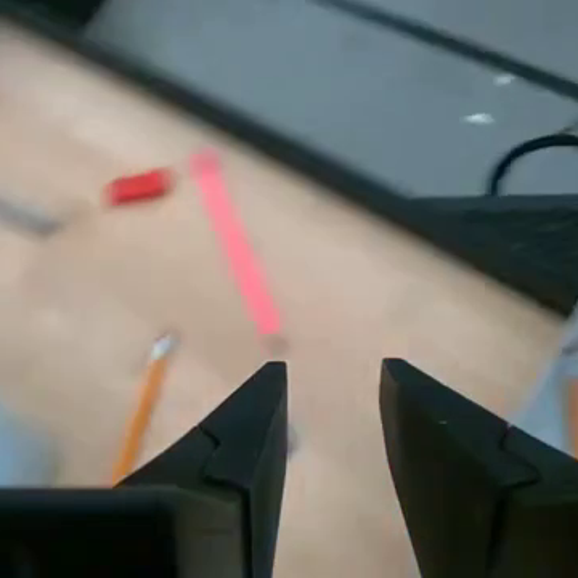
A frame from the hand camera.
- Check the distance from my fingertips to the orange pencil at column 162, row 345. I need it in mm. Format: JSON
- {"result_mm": 261}
